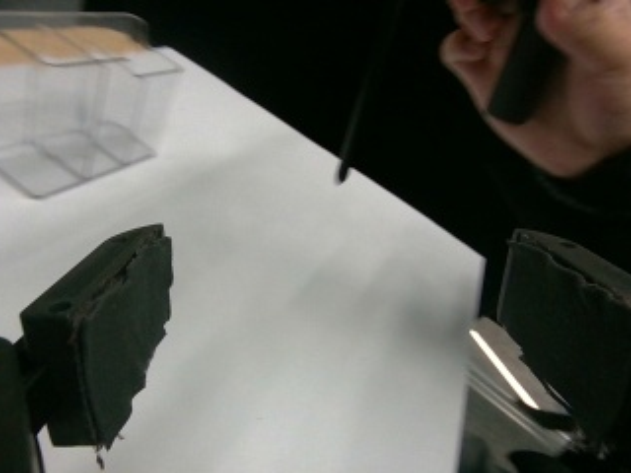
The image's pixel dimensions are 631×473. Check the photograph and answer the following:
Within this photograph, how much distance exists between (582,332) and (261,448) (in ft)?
0.668

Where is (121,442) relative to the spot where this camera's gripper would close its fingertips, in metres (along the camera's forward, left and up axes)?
(0.095, 0.101, -0.101)

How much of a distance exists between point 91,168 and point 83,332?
0.991 ft

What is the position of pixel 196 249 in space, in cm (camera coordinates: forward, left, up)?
(32.7, 9.2, -1.0)

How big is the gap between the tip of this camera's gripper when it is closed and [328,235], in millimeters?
315

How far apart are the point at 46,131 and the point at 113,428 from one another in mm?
265

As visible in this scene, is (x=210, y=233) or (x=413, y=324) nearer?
(x=210, y=233)

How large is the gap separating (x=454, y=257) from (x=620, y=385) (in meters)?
0.457

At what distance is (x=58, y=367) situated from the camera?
0.201 ft

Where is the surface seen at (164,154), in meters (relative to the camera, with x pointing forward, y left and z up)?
(0.397, 0.143, 0.077)

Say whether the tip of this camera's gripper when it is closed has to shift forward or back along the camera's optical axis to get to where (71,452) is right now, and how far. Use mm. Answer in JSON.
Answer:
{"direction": "forward", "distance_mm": 82}

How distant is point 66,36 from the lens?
0.290 metres

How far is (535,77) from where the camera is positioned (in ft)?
0.775

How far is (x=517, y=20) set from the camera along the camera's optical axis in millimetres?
235

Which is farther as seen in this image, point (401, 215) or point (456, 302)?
point (401, 215)

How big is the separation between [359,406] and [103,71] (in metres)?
0.281

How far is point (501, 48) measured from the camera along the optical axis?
0.241 metres

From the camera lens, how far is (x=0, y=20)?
24.3 centimetres

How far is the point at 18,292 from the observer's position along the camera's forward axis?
236 millimetres

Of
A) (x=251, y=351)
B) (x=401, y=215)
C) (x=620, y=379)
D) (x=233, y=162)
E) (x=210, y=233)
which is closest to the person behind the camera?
(x=620, y=379)

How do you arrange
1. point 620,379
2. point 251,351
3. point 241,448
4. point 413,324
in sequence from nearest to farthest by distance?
1. point 620,379
2. point 241,448
3. point 251,351
4. point 413,324

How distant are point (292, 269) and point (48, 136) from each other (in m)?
0.203

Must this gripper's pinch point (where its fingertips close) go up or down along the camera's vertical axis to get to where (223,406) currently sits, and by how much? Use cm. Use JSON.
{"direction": "down", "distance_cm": 9.7}

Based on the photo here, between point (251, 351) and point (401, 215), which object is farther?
point (401, 215)

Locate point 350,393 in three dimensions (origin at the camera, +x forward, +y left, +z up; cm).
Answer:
(29.7, -2.3, -10.9)

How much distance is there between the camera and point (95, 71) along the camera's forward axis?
265 mm

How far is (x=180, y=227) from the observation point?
33.7 cm
